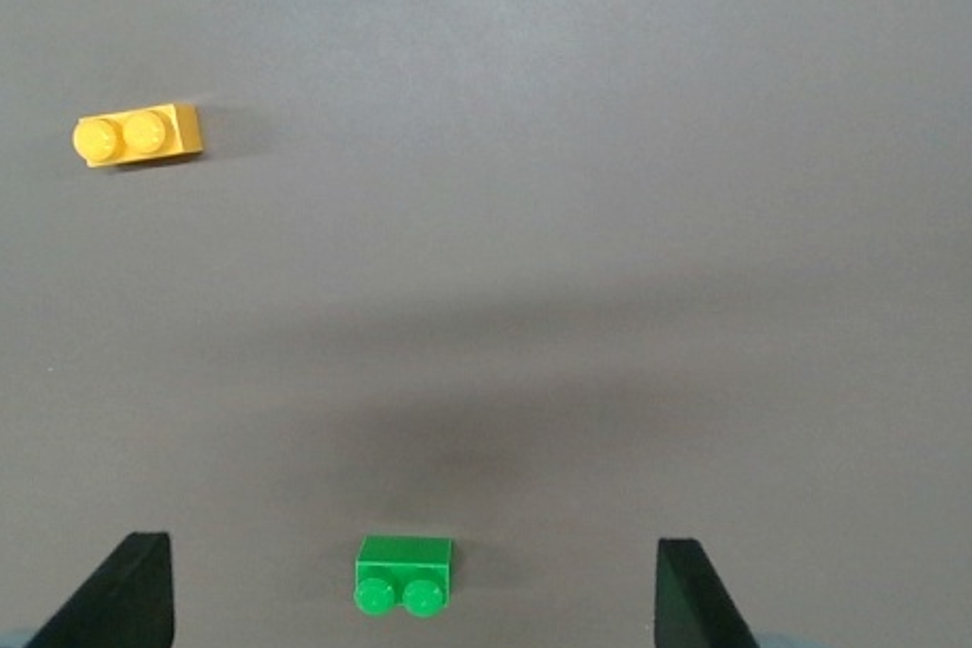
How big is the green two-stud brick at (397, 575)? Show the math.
Actual span ≈ 6.1 cm
Edge pixels: (356, 574), (449, 578)
Span in pixels = √((449 - 356)² + (578 - 574)²) = 93 px
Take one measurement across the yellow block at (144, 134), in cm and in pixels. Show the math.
Actual span ≈ 7.5 cm
Edge pixels: (75, 146), (198, 125)
Span in pixels = √((198 - 75)² + (146 - 125)²) = 125 px
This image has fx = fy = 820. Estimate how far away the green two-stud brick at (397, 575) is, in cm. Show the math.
Depth = focal length × actual span / span in pixels = 820 × 6.1 / 93 = 53.8 cm
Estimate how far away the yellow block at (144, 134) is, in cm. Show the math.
Depth = focal length × actual span / span in pixels = 820 × 7.5 / 125 = 49.2 cm
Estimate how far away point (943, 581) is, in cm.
57.2
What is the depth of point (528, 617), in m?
0.584
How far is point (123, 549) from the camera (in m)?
0.144
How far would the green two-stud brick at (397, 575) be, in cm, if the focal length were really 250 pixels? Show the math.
Depth = focal length × actual span / span in pixels = 250 × 6.1 / 93 = 16.4 cm
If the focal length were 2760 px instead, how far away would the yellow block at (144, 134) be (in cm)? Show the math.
Depth = focal length × actual span / span in pixels = 2760 × 7.5 / 125 = 165.6 cm
